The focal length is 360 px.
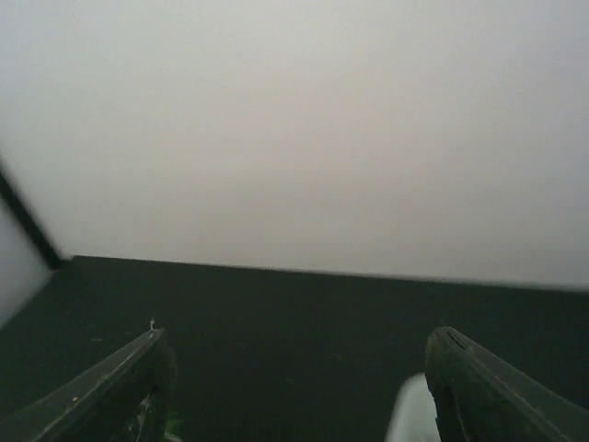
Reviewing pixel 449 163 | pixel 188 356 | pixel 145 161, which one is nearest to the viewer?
pixel 449 163

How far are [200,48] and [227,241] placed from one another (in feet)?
1.171

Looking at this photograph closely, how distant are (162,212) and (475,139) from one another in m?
0.557

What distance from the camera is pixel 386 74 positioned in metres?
0.465

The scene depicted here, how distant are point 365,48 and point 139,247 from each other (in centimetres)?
60.8

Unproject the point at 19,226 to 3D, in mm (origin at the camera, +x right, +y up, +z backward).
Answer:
(-599, -11, -787)

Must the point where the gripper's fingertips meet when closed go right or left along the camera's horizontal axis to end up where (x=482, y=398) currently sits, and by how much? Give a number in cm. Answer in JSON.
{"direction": "right", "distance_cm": 3.3}

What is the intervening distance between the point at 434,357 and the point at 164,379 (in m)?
0.066

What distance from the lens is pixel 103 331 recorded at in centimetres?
65.4

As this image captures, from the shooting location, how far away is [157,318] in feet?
2.177

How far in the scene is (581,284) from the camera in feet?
1.971

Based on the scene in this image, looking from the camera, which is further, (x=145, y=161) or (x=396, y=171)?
(x=145, y=161)

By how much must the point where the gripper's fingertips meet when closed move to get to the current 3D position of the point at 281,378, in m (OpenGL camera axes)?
(-0.017, -0.201, -0.446)

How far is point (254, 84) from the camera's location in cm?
51.1

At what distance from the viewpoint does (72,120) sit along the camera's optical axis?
24.31 inches

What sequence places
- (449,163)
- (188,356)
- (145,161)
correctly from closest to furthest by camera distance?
1. (449,163)
2. (188,356)
3. (145,161)

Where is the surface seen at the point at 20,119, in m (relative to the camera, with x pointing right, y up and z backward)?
(-0.486, 0.185, -0.641)

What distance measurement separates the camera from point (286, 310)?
64.2 cm

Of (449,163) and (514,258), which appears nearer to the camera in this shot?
(449,163)

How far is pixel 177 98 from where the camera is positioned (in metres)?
0.551

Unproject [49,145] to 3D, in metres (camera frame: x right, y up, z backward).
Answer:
(-0.449, 0.143, -0.663)

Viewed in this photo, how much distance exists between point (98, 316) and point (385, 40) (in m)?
0.674

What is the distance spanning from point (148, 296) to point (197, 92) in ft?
1.340

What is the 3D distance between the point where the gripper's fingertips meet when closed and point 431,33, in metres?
0.452

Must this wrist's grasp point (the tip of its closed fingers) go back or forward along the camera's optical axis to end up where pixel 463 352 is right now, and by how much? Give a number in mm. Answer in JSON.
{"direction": "back", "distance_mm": 20}

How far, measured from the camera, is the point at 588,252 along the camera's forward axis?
0.562 meters

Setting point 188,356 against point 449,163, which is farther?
point 188,356
